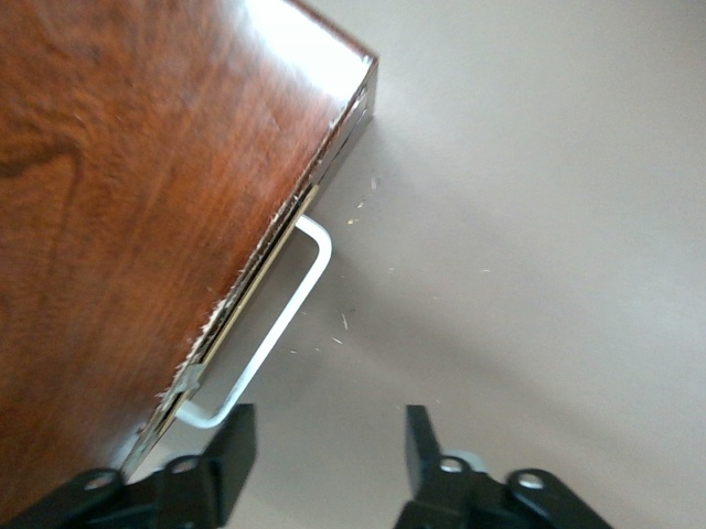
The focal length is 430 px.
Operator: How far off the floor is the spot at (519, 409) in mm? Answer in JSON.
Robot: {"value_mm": 0}
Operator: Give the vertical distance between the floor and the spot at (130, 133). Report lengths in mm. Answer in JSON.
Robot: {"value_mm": 210}
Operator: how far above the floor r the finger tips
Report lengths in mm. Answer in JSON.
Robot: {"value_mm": 270}
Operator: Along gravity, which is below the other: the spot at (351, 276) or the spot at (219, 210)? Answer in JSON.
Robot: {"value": "spot at (351, 276)"}
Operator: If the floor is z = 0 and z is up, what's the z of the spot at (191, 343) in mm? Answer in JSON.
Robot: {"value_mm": 210}
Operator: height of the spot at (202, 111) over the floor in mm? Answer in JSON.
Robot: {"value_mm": 210}
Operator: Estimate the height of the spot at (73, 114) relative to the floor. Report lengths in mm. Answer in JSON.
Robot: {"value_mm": 210}
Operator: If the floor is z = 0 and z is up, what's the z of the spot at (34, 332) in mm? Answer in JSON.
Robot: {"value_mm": 209}
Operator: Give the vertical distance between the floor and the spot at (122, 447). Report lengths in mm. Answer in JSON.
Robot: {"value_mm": 209}
